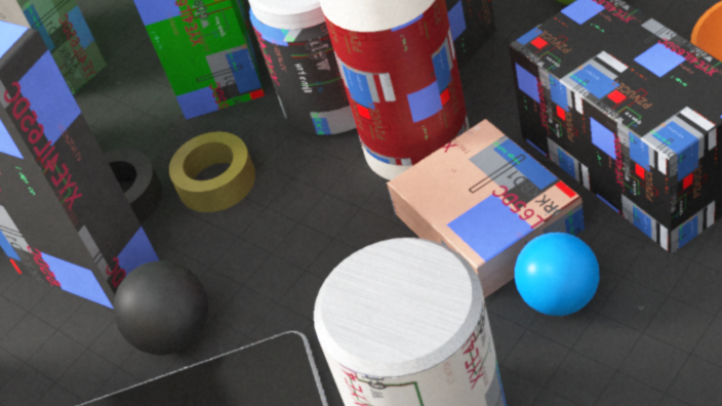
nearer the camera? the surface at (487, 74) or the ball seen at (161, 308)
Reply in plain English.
The ball seen at (161, 308), it seems.

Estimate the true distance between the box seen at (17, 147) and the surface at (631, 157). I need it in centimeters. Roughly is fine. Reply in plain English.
It's about 31 centimetres.

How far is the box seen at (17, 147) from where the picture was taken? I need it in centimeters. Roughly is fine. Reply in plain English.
Its depth is about 59 centimetres.

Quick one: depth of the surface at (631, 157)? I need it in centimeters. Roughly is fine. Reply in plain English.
62 centimetres or so.

